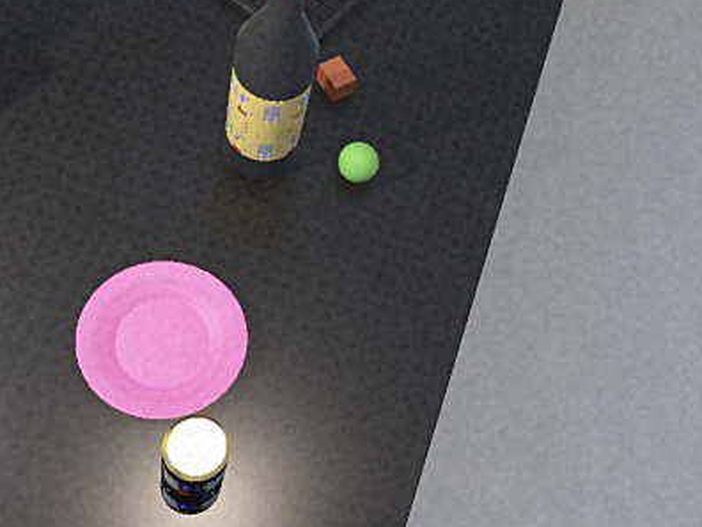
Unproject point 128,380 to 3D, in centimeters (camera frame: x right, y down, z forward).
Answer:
(-20.5, 10.7, 100.4)

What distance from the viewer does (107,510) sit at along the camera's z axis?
960 mm

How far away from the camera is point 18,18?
3.787 ft

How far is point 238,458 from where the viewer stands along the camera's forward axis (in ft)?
3.269

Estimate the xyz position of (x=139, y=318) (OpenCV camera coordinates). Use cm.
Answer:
(-20.1, 5.2, 103.3)

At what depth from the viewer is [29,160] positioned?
108.7 cm

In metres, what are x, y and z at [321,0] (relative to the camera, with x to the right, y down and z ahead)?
(-0.034, -0.302, 1.212)

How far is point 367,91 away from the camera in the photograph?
1190 mm

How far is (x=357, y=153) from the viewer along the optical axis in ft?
3.623

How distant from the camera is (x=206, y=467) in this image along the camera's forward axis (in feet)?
2.801

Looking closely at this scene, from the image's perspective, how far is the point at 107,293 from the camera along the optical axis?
102.7cm

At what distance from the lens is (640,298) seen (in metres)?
2.042
